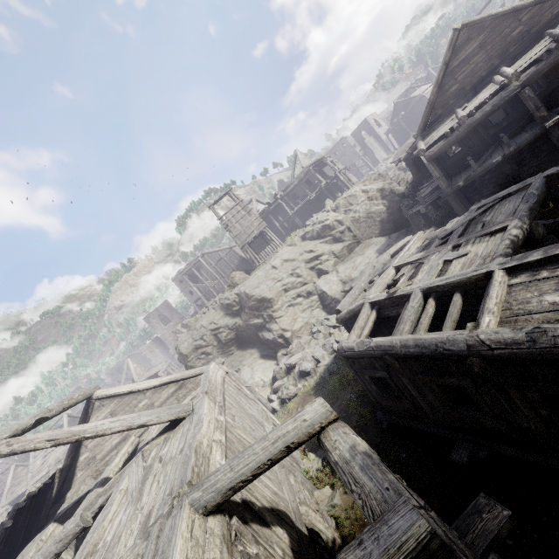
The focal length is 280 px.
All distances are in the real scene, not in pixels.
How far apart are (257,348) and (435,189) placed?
1640 cm

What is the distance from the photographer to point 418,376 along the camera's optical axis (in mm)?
6887

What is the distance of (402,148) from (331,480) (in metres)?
49.8

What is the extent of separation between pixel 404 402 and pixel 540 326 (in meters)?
4.66

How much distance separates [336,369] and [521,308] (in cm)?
1031

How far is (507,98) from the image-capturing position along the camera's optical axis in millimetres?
12891

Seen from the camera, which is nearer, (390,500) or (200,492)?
(390,500)

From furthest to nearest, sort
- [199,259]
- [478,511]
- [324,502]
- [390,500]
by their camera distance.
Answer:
[199,259] → [324,502] → [478,511] → [390,500]

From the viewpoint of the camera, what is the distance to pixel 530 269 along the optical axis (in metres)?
5.71

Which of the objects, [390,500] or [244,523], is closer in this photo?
[390,500]

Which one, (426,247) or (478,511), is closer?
(478,511)

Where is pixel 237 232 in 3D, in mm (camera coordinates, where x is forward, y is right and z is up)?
(29484, -4469, 4929)

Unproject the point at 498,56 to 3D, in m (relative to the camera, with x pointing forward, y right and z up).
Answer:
(14.15, 11.08, 11.30)

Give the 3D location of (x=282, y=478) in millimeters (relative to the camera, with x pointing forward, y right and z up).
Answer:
(7738, 85, -5501)

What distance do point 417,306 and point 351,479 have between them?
18.7 ft

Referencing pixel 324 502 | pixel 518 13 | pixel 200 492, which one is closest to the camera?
pixel 200 492

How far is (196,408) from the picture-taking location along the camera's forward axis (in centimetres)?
797

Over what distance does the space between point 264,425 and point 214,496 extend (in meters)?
7.80

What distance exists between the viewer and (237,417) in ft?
28.9

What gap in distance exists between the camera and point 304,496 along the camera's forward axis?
7.87 metres

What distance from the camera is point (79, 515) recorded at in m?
7.47

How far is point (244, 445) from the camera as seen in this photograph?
25.2 feet

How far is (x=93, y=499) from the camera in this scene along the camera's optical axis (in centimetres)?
790
